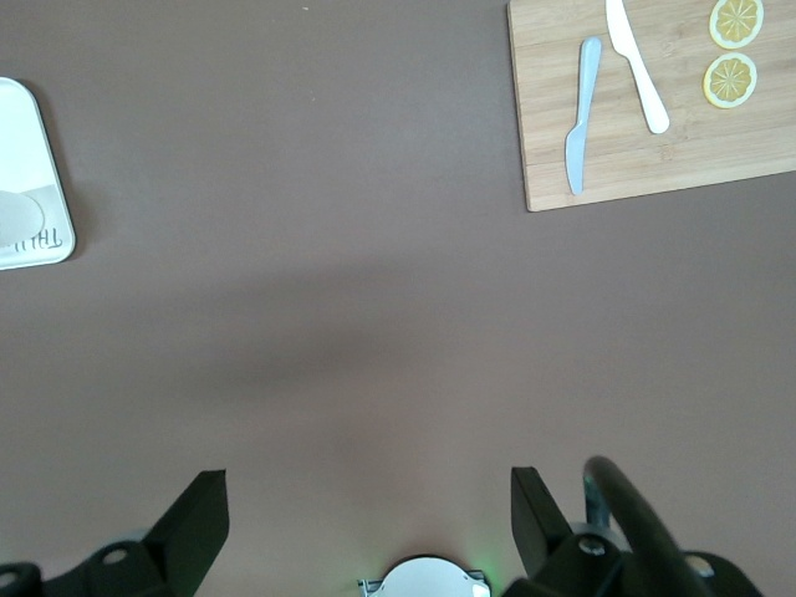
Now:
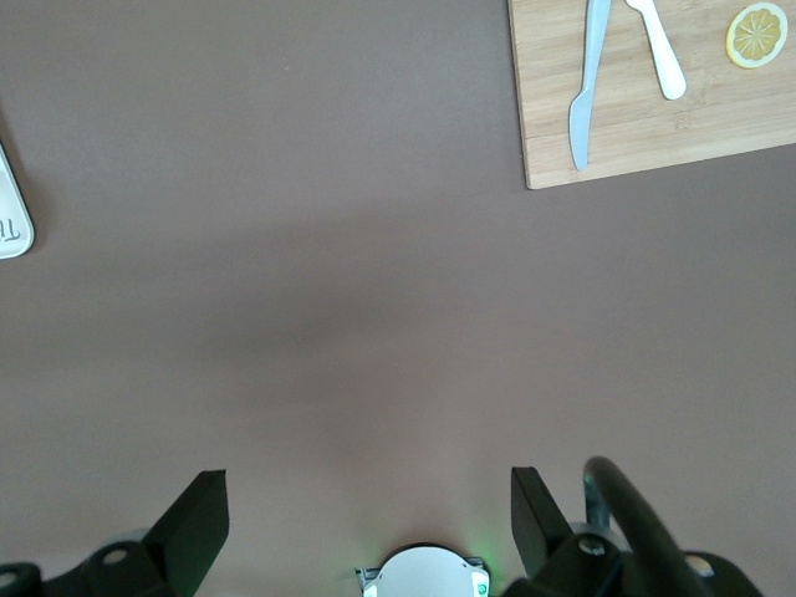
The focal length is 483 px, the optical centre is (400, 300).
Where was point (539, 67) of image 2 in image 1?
[538, 103]
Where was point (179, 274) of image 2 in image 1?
[205, 282]
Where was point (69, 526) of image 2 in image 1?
[79, 529]
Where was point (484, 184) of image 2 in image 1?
[488, 206]
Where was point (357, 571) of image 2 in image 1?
[359, 583]
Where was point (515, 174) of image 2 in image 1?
[516, 198]
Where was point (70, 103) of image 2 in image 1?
[118, 126]
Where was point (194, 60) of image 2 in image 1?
[232, 91]
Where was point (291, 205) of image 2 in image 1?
[312, 221]
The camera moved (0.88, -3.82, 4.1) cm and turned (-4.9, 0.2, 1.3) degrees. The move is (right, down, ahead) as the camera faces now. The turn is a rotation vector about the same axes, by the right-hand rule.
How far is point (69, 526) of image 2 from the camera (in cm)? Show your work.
In image 1: (79, 529)
Lens distortion: small
With the camera's turn undone = (79, 529) rotated by (4.9, -0.2, -1.3) degrees = (93, 488)
Parallax in y = 488 - 526 = -38 px
Pixels from centre = 488 - 300 = 188 px
Depth = (focal length · move down - pixels from centre · move ahead) / parallax = (483 · (-3.82) - 188 · 4.1) / (-38) = (-1845.06 - 770.8) / (-38) = -2615.86 / (-38) = 68.8 cm
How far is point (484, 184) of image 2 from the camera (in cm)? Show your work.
In image 1: (488, 206)
Lens distortion: small
With the camera's turn undone = (488, 206) rotated by (4.9, -0.2, -1.3) degrees = (485, 160)
Parallax in y = 160 - 184 = -24 px
Pixels from centre = 160 - 300 = -140 px
Depth = (focal length · move down - pixels from centre · move ahead) / parallax = (483 · (-3.82) - (-140) · 4.1) / (-24) = (-1845.06 - (-574)) / (-24) = -1271.06 / (-24) = 53.0 cm
